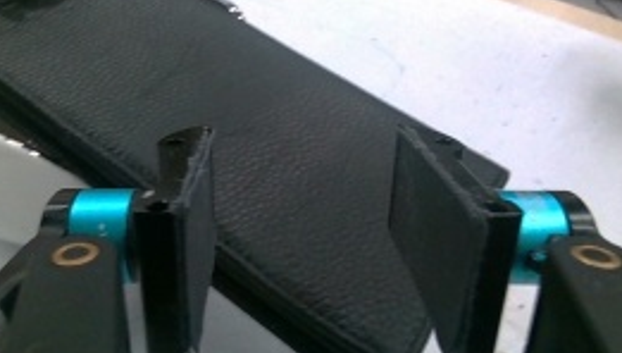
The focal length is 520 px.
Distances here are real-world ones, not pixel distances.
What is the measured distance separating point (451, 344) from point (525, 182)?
25.6cm

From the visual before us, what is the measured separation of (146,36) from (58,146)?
56 mm

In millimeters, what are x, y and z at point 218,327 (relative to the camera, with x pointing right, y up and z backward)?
(-38, -61, -207)

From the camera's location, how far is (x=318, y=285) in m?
0.133

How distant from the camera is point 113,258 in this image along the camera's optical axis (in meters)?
0.069

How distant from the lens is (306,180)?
0.157m

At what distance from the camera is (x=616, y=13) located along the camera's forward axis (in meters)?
2.428

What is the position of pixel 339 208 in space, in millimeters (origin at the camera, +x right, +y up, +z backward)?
(8, -9, -150)

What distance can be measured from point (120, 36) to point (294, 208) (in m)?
0.089

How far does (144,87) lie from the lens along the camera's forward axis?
0.162m

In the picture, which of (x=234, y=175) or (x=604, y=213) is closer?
(x=234, y=175)

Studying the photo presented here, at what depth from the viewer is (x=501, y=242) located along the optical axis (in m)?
0.077

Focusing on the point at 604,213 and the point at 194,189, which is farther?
the point at 604,213

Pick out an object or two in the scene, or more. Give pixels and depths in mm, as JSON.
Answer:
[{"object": "black wallet", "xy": [148, 58], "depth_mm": 172}]

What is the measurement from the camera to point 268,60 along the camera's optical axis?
0.193m

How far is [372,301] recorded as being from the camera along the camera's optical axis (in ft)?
0.436

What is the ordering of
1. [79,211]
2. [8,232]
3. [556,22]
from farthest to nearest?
1. [556,22]
2. [8,232]
3. [79,211]

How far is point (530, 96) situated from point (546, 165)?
82mm
